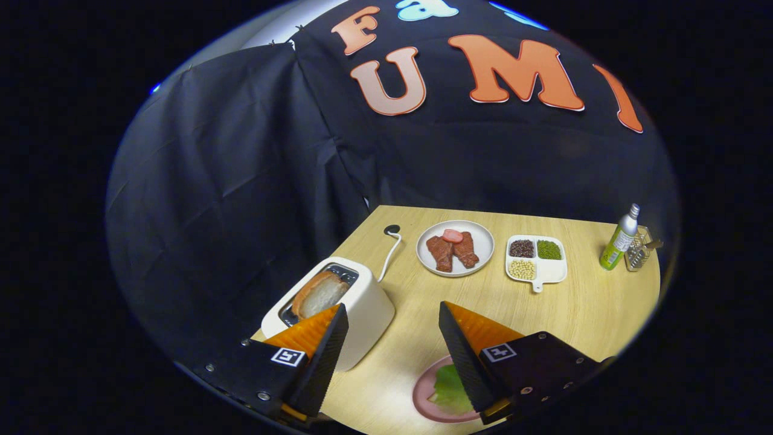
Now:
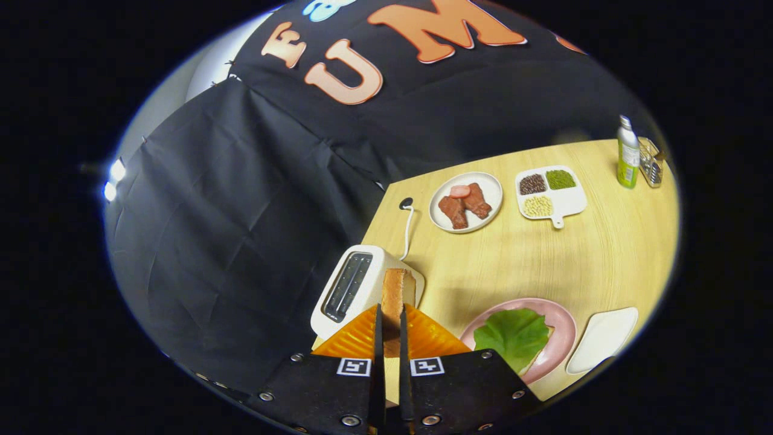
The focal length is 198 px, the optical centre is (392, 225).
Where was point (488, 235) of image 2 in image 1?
[468, 285]
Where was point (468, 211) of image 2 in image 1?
[455, 257]
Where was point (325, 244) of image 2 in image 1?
[292, 240]
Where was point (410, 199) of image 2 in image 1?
[398, 227]
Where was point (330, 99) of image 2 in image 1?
[363, 100]
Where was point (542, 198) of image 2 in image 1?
[528, 263]
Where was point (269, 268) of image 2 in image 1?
[225, 246]
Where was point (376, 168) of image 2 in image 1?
[370, 184]
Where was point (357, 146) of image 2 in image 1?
[362, 156]
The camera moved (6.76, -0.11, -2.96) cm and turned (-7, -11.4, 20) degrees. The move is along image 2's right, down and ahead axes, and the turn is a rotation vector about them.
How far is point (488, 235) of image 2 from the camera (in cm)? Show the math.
In image 1: (468, 285)
Lens distortion: too large to triangulate
Depth ≈ 39.3 cm
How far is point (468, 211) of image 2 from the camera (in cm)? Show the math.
In image 1: (455, 257)
Lens distortion: small
Corrected for the turn = (455, 257) rotated by (7, 11.4, -20) degrees = (504, 202)
Shift in x = 504 - 468 = 36 px
Pixels from centre = 504 - 392 = 112 px
Depth = (focal length * move right - pixels from centre * move ahead) / shift = (198 * 6.76 - 112 * (-2.96)) / 36 = (1338.48 - (-331.52)) / 36 = 1670 / 36 = 46.4 cm
